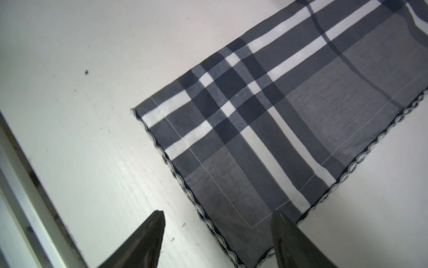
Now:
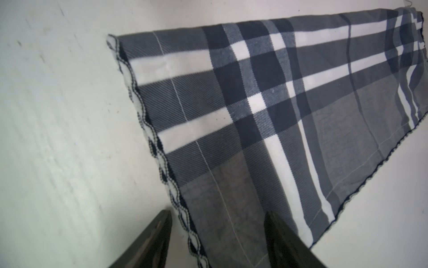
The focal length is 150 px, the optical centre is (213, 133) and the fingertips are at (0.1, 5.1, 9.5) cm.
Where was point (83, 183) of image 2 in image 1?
[136, 186]
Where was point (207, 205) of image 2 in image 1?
[204, 186]
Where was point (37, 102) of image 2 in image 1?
[111, 152]
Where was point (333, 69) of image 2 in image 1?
[304, 48]
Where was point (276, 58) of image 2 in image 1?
[234, 71]
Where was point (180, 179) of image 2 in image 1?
[183, 173]
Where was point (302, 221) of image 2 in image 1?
[291, 187]
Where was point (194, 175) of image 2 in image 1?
[192, 169]
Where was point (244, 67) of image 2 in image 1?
[212, 89]
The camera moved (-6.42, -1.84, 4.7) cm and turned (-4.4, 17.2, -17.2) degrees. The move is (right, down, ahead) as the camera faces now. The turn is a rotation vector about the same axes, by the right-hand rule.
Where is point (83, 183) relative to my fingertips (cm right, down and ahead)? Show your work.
Same point in image 1: (136, 186)
Lens distortion: small, but non-square pixels can throw off triangulation
Depth by eye ≈ 8.4 cm
Right of the camera ≈ -7.3 cm
Down from the camera ≈ 2.6 cm
Offset = (right, down, depth) − fingertips = (-7.3, 2.6, 8.4) − (0.1, 5.1, 9.5) = (-7.4, -2.5, -1.1) cm
Would closing now pinch that exact spot? no
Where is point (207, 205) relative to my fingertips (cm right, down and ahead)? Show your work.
Same point in image 1: (204, 186)
Lens distortion: small
Without the rotation = (204, 186) rotated by (4.4, -17.2, 17.2) degrees = (143, 165)
Parallax in x = 143 − 207 = -64 px
Pixels from centre = 143 − 213 = -70 px
Depth = (focal length × move right − pixels from centre × move ahead) ÷ parallax = (150 × (-6.42) − (-70) × 4.7) ÷ (-64) = (-963 − (-329)) ÷ (-64) = -634 ÷ (-64) = 9.9 cm
Right of the camera ≈ -0.4 cm
Down from the camera ≈ 4.4 cm
Offset = (right, down, depth) − fingertips = (-0.4, 4.4, 9.9) − (0.1, 5.1, 9.5) = (-0.5, -0.7, 0.4) cm
Would closing now pinch that exact spot? maybe
